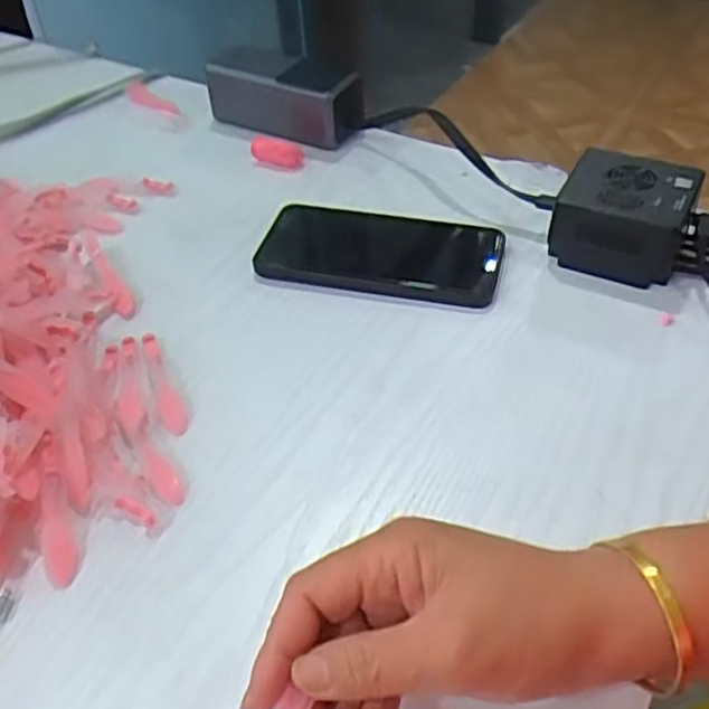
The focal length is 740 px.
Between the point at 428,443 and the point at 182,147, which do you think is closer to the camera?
the point at 428,443

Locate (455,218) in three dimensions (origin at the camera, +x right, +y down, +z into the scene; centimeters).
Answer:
(7.2, -9.7, 53.0)

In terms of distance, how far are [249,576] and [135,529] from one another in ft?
0.215

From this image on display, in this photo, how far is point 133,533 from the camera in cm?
36.2

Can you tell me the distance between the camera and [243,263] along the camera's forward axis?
19.70 inches

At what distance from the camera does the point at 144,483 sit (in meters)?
0.371

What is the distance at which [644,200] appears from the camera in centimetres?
45.0

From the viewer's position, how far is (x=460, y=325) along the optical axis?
1.499 ft

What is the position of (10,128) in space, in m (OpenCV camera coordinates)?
(-0.311, -0.205, 0.673)

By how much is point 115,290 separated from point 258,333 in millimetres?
104

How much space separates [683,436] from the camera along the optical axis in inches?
15.03

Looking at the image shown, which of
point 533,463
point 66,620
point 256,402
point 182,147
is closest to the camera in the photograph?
point 66,620

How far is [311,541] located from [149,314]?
0.200m

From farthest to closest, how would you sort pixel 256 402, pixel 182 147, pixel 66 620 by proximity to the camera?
pixel 182 147, pixel 256 402, pixel 66 620

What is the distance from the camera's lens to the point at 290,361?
17.50 inches

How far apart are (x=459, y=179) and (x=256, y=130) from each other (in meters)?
0.188

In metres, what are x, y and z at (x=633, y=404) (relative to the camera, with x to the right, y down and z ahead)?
(0.149, 0.027, 0.397)

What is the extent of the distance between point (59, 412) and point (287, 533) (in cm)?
13.5

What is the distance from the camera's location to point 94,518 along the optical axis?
1.210 feet

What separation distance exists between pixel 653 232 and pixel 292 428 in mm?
240

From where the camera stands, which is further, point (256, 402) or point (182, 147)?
point (182, 147)

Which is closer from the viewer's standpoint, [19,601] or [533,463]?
[19,601]

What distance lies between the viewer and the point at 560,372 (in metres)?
0.415
